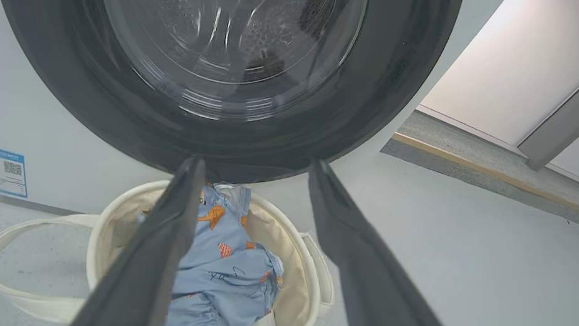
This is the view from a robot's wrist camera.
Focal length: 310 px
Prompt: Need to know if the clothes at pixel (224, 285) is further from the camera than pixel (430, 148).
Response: No.

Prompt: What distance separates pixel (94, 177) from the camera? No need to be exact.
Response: 20 inches.

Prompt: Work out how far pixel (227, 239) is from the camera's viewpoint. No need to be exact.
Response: 17 inches.

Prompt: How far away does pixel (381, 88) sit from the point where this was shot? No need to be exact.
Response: 16 inches.

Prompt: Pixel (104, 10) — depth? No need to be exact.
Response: 13 inches.

